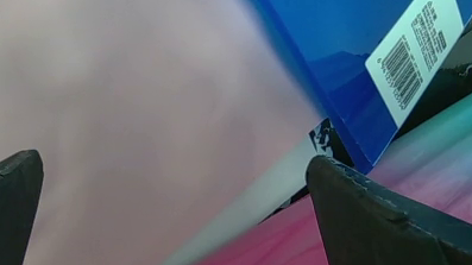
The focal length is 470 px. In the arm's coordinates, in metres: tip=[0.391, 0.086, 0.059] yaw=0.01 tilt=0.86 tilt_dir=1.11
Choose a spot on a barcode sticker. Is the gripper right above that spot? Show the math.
Barcode sticker: pixel (411, 51)
Spot straight below the gripper: (131, 146)
Gap right in the image ≈ 0.126 m
Gap up in the image ≈ 0.039 m
Image right, in the arm's axes = (cos(yaw), sin(yaw)) = (cos(0.01), sin(0.01)) = (1.000, 0.010)
Image up, in the arm's axes = (-sin(yaw), cos(yaw)) = (-0.010, 1.000)
Move = gap right * image right + gap up * image up = 0.126 * (1.000, 0.010) + 0.039 * (-0.010, 1.000) = (0.126, 0.040) m
Goal = tip + move = (0.391, 0.086) + (0.126, 0.040) = (0.517, 0.126) m
Distance to move = sqrt(0.126^2 + 0.040^2) = 0.132 m
Lined up (within 0.02 m)? 0.132 >= 0.02, so no
